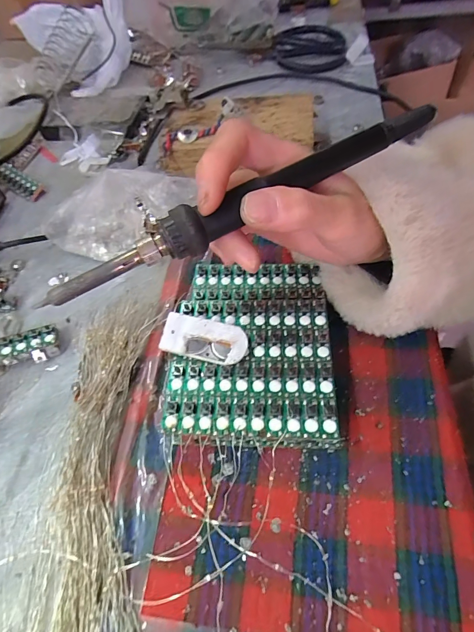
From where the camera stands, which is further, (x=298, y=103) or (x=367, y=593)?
(x=298, y=103)

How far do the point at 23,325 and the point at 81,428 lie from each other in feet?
0.404

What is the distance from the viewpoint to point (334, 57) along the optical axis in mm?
472

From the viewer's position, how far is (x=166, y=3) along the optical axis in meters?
0.444

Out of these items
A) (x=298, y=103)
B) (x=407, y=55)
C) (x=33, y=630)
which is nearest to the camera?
(x=33, y=630)

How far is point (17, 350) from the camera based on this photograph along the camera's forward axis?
0.812ft

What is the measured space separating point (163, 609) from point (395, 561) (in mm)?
117

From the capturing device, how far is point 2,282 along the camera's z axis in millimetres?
302

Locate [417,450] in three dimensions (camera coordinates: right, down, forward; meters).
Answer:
(0.103, 0.077, 0.202)

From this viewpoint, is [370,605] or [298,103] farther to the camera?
[298,103]

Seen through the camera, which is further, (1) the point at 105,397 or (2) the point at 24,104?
(2) the point at 24,104

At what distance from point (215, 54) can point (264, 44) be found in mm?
69

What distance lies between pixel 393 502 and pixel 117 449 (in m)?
0.161

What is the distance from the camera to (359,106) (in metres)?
0.410

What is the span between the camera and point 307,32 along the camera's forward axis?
0.497 metres

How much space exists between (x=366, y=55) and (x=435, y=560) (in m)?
0.551

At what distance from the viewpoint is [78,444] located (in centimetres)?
20.4

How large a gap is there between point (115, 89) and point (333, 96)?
0.287m

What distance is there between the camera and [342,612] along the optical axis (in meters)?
0.168

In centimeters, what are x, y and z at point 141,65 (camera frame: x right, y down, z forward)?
(-13.8, -36.2, 51.0)

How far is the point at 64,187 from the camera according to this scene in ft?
1.226

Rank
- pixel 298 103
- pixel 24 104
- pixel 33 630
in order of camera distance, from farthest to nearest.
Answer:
pixel 24 104 → pixel 298 103 → pixel 33 630

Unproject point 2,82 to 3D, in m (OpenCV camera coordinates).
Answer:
(-0.299, -0.297, 0.450)
